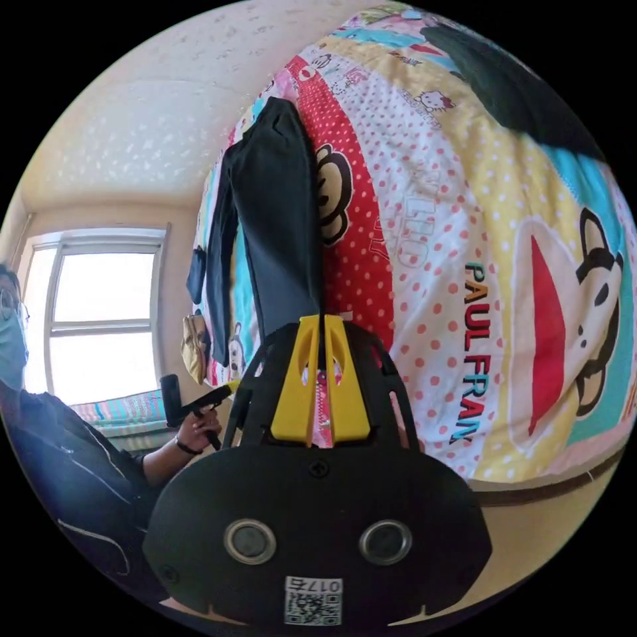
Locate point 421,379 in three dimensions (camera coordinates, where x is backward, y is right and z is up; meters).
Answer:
(-0.125, 0.079, -0.042)

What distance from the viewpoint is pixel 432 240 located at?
124mm

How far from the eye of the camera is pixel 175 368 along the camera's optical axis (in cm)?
116.4

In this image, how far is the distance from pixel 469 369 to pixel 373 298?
10.2 cm

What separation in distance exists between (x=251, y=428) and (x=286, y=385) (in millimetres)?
23

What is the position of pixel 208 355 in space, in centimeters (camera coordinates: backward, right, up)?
(-67.4, -45.4, -12.9)

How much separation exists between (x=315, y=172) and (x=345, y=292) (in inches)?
7.35

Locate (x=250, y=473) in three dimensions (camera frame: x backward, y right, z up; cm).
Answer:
(-4.1, -2.0, -4.3)

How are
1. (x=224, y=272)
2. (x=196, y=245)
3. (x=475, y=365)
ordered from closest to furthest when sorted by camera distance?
1. (x=475, y=365)
2. (x=224, y=272)
3. (x=196, y=245)

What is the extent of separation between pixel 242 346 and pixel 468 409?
1.303 feet

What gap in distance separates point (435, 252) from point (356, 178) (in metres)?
0.135

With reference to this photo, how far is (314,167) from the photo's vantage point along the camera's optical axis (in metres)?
0.214

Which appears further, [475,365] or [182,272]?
[182,272]

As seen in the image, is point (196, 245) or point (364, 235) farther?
point (196, 245)

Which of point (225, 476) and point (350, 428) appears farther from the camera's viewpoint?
point (350, 428)

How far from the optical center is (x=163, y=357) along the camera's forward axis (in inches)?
44.06

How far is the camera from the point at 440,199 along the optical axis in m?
0.113

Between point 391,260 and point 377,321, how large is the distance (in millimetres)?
58

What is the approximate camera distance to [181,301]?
4.113 feet

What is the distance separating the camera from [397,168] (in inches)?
5.39

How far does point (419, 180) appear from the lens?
0.124 m

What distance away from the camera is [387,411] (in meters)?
0.064

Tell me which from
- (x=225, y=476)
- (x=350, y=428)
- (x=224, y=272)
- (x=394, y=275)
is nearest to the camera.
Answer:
(x=225, y=476)
